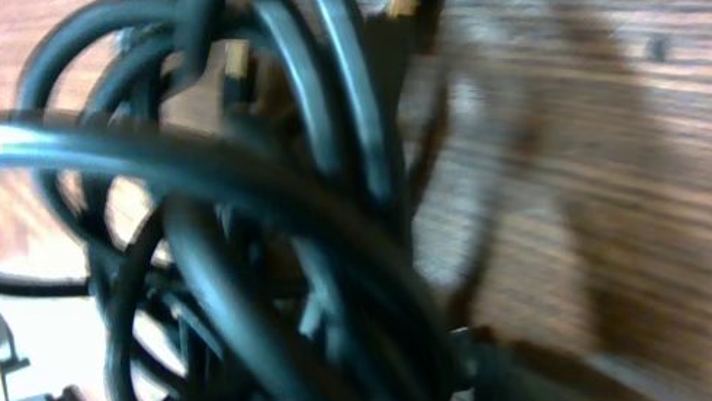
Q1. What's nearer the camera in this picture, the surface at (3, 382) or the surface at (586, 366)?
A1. the surface at (586, 366)

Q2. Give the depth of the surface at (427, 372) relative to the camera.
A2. 8.1cm

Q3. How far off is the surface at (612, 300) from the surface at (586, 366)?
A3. 1.5cm

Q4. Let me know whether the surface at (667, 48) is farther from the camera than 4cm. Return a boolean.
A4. true

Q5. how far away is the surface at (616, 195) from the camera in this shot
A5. 7.7cm

